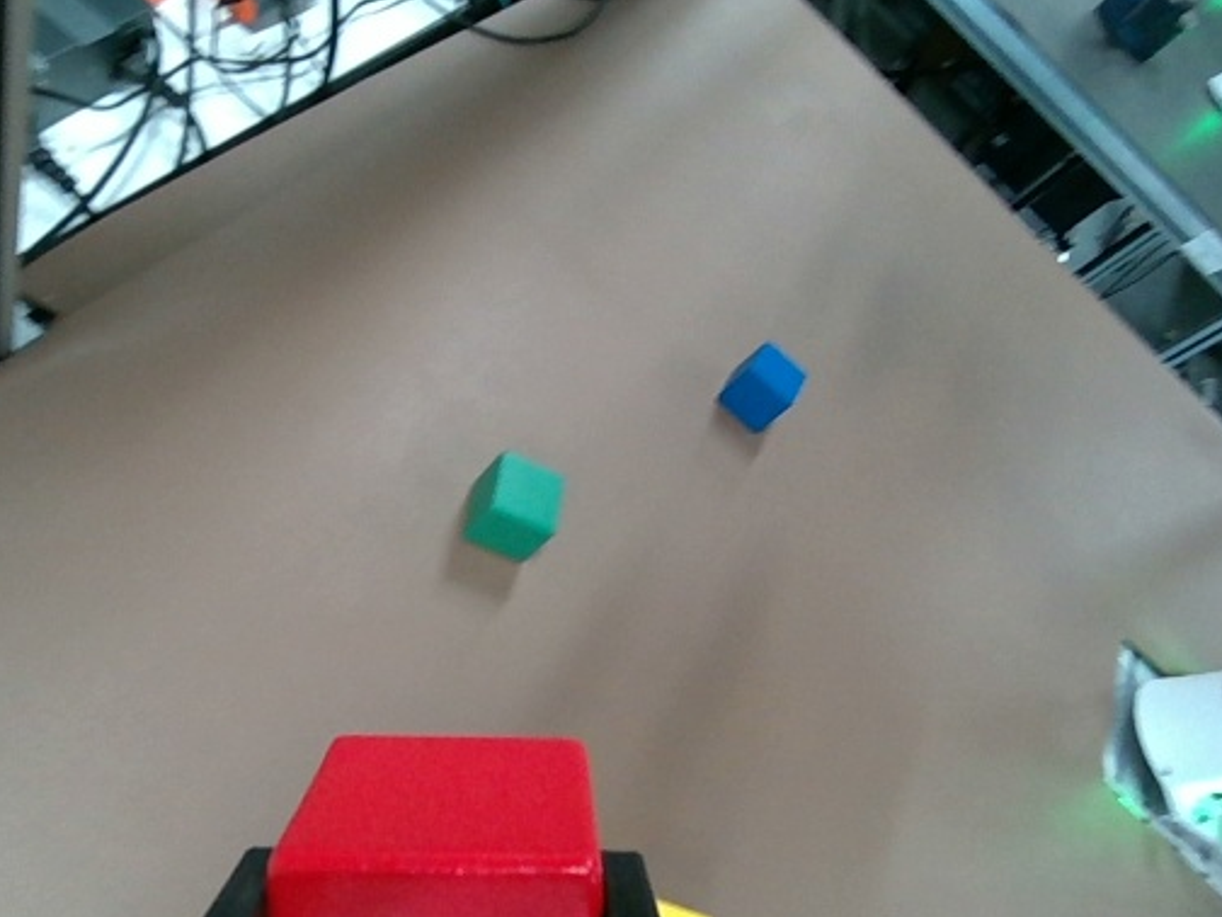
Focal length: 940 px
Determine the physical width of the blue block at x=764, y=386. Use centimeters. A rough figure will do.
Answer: 7 centimeters
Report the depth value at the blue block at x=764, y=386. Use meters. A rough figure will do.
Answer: 0.82 meters
